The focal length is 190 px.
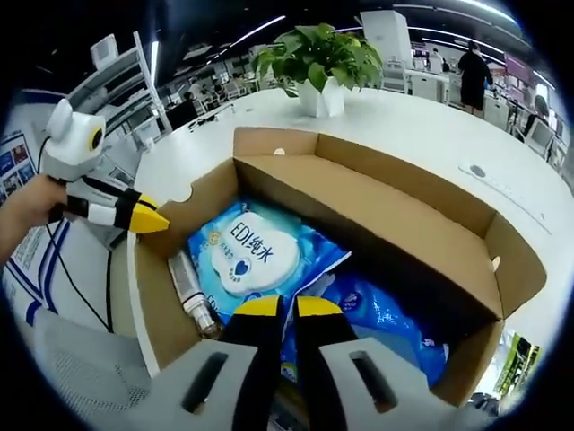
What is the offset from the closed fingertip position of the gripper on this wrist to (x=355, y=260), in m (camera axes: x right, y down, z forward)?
(0.038, -0.020, 0.000)

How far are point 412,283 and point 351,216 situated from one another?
6.0cm

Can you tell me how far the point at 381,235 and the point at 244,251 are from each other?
119mm

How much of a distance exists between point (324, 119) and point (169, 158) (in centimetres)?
61.1

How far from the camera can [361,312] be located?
0.103 meters

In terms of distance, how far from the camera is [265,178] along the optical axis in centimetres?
17.8

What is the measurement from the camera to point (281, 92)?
1108 mm

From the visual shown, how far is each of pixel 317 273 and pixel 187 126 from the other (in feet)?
4.541

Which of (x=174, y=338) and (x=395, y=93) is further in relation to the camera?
(x=395, y=93)

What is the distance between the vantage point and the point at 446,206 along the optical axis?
0.168 metres

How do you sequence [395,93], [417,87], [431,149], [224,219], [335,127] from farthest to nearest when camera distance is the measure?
[417,87] > [395,93] > [335,127] > [431,149] > [224,219]

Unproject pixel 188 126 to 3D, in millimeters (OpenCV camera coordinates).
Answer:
(-643, -562, 1021)

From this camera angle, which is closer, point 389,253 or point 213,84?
point 389,253

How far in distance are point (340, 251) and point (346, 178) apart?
0.372ft

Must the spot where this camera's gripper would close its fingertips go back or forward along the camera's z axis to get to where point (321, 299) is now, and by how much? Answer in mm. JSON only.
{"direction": "back", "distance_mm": 26}

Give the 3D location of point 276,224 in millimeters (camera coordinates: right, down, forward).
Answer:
(-10, 11, 178)

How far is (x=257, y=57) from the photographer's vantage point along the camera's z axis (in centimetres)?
40.1

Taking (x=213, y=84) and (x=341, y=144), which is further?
(x=213, y=84)

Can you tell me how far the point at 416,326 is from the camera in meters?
0.084

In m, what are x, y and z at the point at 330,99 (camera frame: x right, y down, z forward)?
(0.126, -0.332, 0.474)

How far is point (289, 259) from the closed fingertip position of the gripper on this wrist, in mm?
27

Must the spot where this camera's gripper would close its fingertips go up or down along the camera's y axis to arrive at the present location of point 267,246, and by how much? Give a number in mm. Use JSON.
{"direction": "up", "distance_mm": 26}

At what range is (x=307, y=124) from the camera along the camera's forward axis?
498 mm

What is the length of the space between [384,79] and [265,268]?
3327mm

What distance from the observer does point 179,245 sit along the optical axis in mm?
214

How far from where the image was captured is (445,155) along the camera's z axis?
0.275 m

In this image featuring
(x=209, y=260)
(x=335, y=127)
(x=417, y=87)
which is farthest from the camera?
(x=417, y=87)
